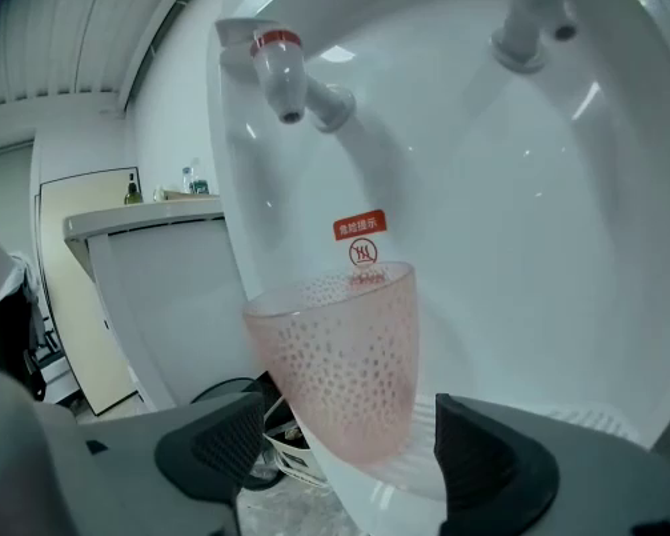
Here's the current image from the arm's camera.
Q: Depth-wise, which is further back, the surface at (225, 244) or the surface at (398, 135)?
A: The surface at (225, 244)
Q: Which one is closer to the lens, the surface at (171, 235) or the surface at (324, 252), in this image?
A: The surface at (324, 252)
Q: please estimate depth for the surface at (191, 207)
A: 19 inches
